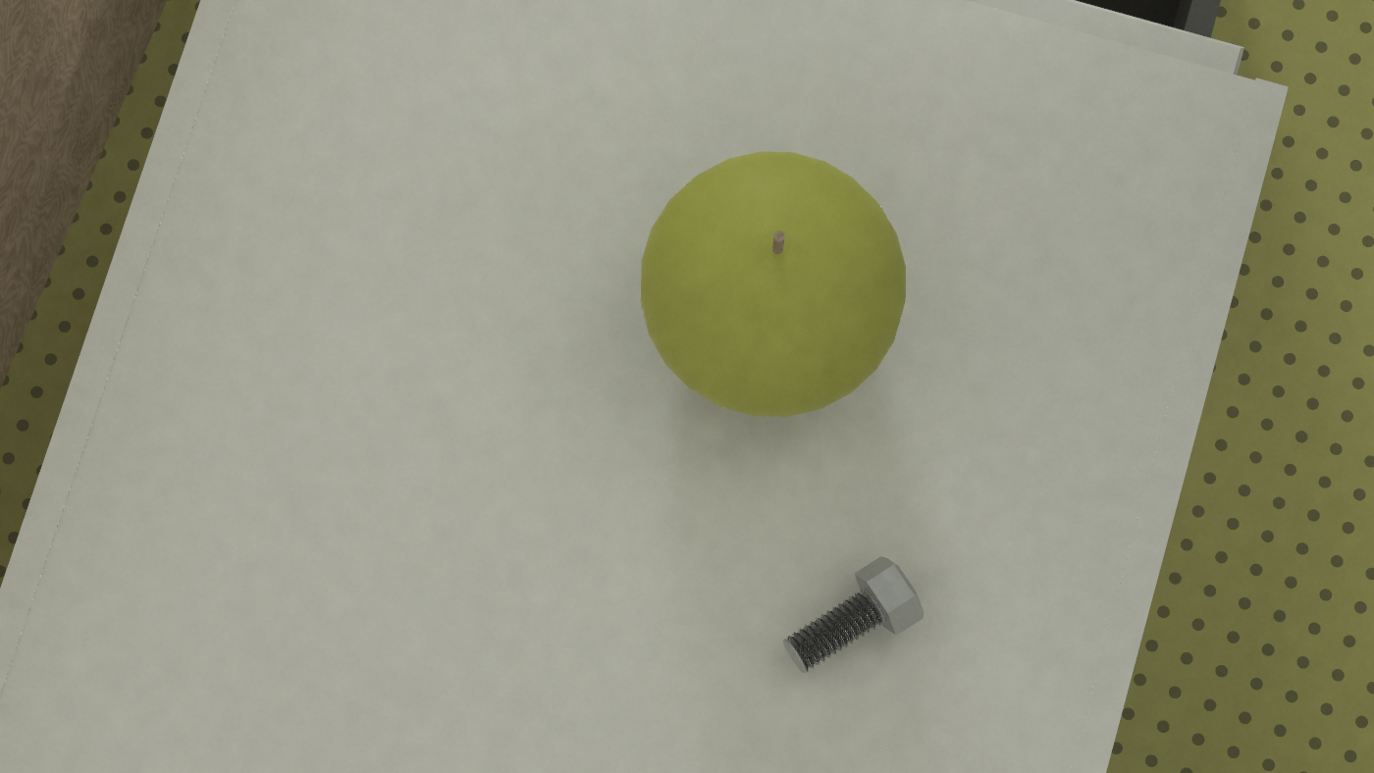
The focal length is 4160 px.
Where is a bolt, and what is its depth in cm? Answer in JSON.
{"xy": [859, 614], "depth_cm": 98.5}
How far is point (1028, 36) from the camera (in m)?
1.04
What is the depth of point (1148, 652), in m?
1.27
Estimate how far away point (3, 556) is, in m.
1.27
